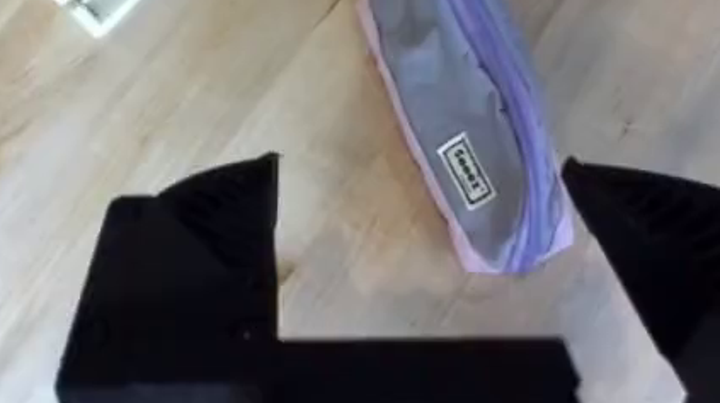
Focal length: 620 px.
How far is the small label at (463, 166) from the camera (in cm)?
35.8
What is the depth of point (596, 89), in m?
0.394
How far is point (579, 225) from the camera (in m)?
0.373
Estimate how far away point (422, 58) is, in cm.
37.4
